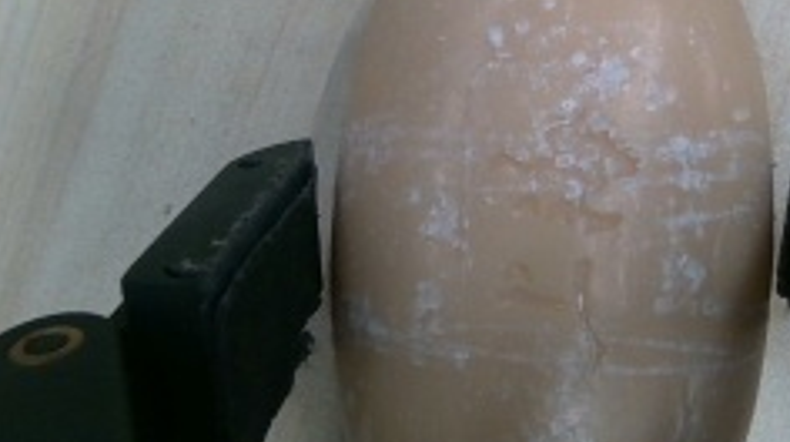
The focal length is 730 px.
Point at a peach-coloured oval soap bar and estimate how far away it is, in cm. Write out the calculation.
Position in the image: (550, 229)
Endpoints: (336, 222), (768, 222)
Size in the image = 768 − 336 = 432 px
Real size ≈ 4.9 cm
Distance from the camera = focal length × real size / size in the image = 730 × 4.9 / 432 = 8.3 cm
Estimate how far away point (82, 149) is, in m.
0.115
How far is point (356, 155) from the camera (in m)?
0.083
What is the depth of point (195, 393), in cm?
6.6
